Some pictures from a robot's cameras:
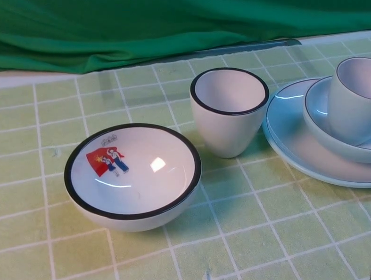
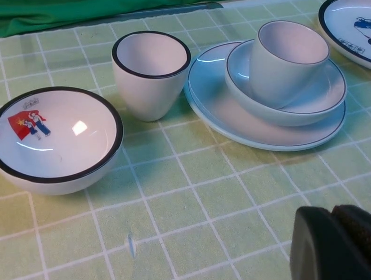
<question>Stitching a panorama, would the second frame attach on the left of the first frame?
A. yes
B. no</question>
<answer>B.</answer>
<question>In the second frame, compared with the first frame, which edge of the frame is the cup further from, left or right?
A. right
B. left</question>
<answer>A.</answer>
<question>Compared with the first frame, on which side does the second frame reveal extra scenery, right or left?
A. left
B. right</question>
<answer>B.</answer>
